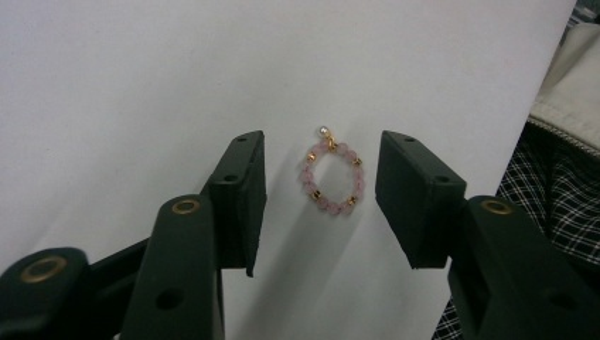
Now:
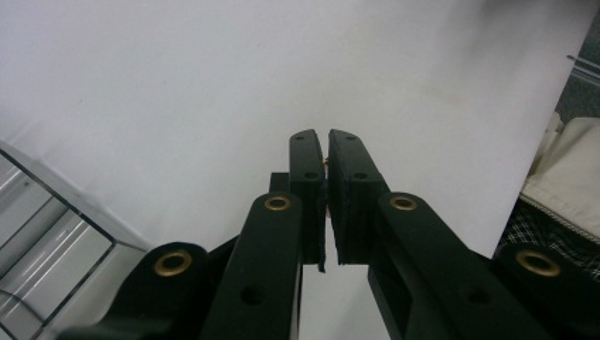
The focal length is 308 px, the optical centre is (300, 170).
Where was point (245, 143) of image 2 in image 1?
[134, 36]
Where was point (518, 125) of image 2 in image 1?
[532, 16]
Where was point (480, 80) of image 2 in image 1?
out of view
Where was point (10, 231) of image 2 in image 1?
out of view
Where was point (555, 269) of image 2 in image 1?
on the gripper
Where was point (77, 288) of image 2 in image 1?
out of view
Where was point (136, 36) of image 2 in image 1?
out of view
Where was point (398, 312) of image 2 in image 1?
on the gripper
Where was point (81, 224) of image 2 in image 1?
out of view
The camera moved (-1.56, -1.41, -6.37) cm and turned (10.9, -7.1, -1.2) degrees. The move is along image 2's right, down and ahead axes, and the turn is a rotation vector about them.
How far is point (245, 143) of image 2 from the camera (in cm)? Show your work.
In image 1: (134, 36)
Lens distortion: small
Without the rotation = (134, 36) rotated by (-10.9, 7.1, 1.2) degrees = (190, 104)
Shift in x = 190 - 245 = -55 px
Pixels from centre = 190 - 300 = -110 px
Depth = (focal length * move right - pixels from centre * move ahead) / shift = (308 * (-1.56) - (-110) * (-6.37)) / (-55) = (-480.48 - 700.7) / (-55) = -1181.18 / (-55) = 21.5 cm
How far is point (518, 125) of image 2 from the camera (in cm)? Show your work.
In image 1: (532, 16)
Lens distortion: small
Without the rotation = (532, 16) rotated by (-10.9, 7.1, 1.2) degrees = (580, 77)
Shift in x = 580 - 518 = 62 px
Pixels from centre = 580 - 300 = 280 px
Depth = (focal length * move right - pixels from centre * move ahead) / shift = (308 * (-1.56) - 280 * (-6.37)) / 62 = (-480.48 - (-1783.6)) / 62 = 1303.12 / 62 = 21.0 cm
